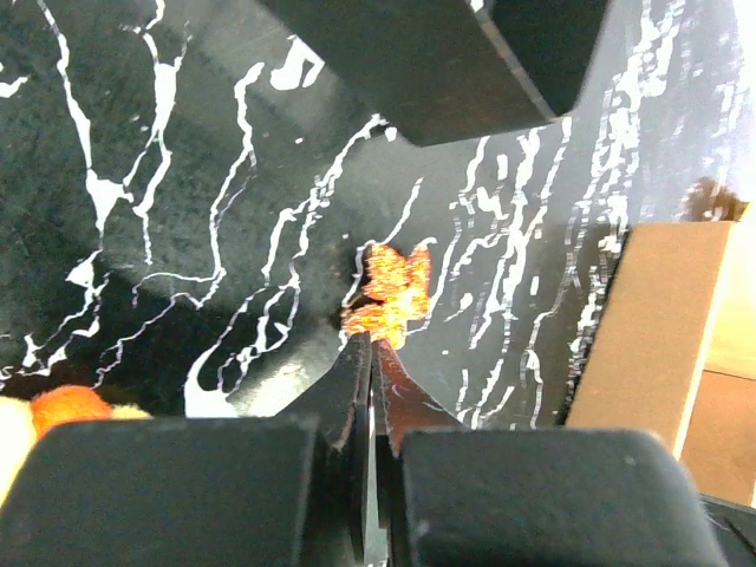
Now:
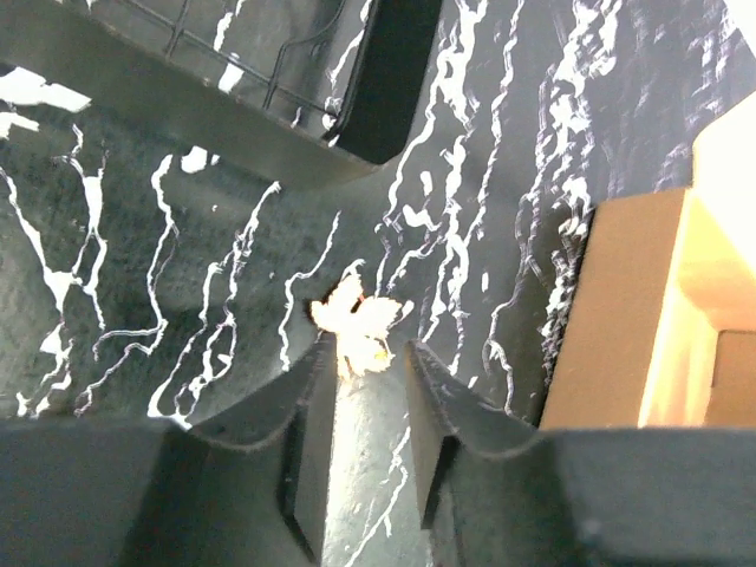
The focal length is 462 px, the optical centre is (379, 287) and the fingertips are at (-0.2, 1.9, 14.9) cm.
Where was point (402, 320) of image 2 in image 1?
[458, 314]
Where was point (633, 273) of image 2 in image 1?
[669, 299]
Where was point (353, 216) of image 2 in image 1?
[433, 187]
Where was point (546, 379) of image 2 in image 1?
[568, 398]
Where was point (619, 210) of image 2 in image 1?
[656, 235]
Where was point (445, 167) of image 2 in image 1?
[520, 154]
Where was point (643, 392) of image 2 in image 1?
[679, 423]
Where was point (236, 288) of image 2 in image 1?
[307, 245]
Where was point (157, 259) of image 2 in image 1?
[226, 190]
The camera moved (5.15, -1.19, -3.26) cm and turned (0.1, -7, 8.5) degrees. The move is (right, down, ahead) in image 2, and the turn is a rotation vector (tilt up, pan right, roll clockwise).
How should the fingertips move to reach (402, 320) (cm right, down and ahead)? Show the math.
Match in image 1: (458, 314)
Lens distortion: small
With the camera's turn undone = (458, 314) rotated by (-0.1, 7, -8.5) degrees = (521, 299)
Disparity in x = 521 - 402 = 119 px
Pixels from centre = 521 - 379 = 142 px
Depth = (focal length × move right - pixels from centre × move ahead) / disparity = (462 × 5.15 - 142 × (-3.26)) / 119 = (2379.3 - (-462.92)) / 119 = 2842.22 / 119 = 23.9 cm
Right of the camera = (x - centre x) × depth / focal length = (402 - 379) × 23.9 / 462 = 1.2 cm
Down from the camera = (y - centre y) × depth / focal length = (320 - 287) × 23.9 / 462 = 1.7 cm
Offset = (right, down, depth) - fingertips = (1.2, 1.7, 23.9) - (-0.2, 1.9, 14.9) = (1.4, -0.2, 9.0) cm
Between the fingers? no
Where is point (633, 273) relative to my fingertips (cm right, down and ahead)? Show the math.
Match in image 1: (669, 299)
Lens distortion: small
With the camera's turn undone = (669, 299) rotated by (-0.1, 7, -8.5) degrees = (753, 250)
Disparity in x = 753 - 633 = 120 px
Pixels from centre = 753 - 379 = 374 px
Depth = (focal length × move right - pixels from centre × move ahead) / disparity = (462 × 5.15 - 374 × (-3.26)) / 120 = (2379.3 - (-1219.24)) / 120 = 3598.54 / 120 = 30.0 cm
Right of the camera ≈ 16.7 cm
Down from the camera ≈ -0.9 cm
Offset = (right, down, depth) - fingertips = (16.7, -0.9, 30.0) - (-0.2, 1.9, 14.9) = (16.9, -2.8, 15.1) cm
Between the fingers? no
